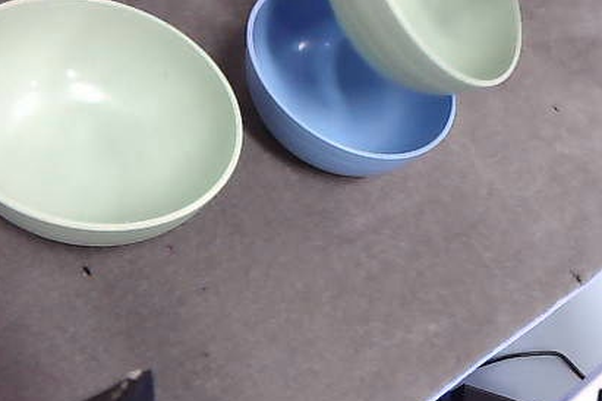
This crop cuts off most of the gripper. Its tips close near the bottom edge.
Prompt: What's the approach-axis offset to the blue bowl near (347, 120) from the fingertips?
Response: approx. 34.0 centimetres

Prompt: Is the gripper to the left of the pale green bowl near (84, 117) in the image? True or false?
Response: false

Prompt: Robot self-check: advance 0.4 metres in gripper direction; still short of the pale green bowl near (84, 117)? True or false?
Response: false

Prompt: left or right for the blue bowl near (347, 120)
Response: left

